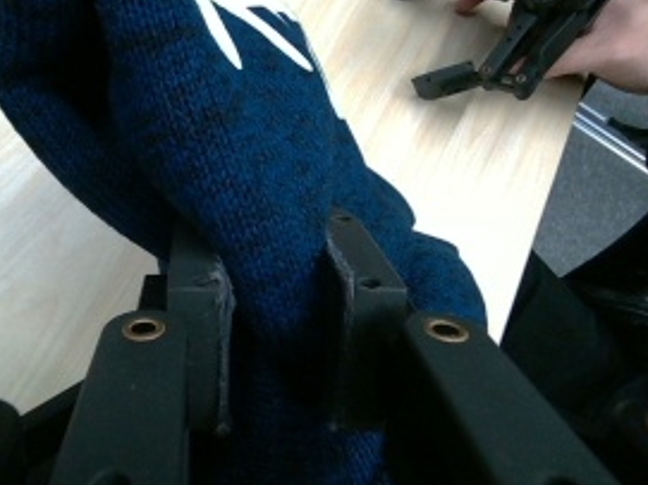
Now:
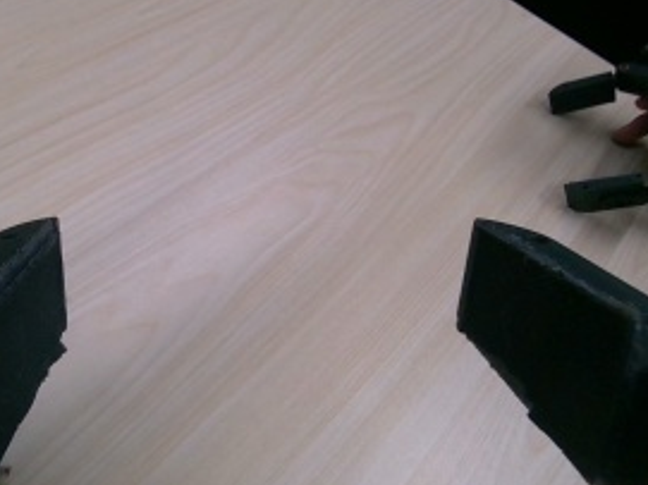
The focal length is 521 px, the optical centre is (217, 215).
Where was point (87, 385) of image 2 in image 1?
[7, 367]
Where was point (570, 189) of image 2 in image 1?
[416, 83]
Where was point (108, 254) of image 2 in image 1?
out of view
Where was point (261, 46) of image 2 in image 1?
out of view
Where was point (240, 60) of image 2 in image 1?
out of view
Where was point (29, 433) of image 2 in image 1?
out of view
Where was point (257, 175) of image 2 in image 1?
hidden
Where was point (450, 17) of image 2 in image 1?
out of view
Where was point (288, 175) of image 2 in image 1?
hidden
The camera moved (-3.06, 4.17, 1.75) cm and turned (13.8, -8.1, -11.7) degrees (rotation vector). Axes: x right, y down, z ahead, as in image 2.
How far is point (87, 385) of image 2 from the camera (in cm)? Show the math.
In image 1: (7, 367)
Lens distortion: small
With the camera's turn undone = (7, 367) rotated by (-13.8, 8.1, 11.7) degrees = (33, 461)
Disparity in y = 461 - 385 = 76 px
Pixels from centre = 461 - 215 = 246 px
Depth = (focal length * move down - pixels from centre * move ahead) / disparity = (521 * 4.17 - 246 * 1.75) / 76 = (2172.57 - 430.5) / 76 = 1742.07 / 76 = 22.9 cm
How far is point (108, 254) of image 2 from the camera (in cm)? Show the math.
In image 1: out of view, so can't triangulate
Depth by eye ~ 26.7 cm
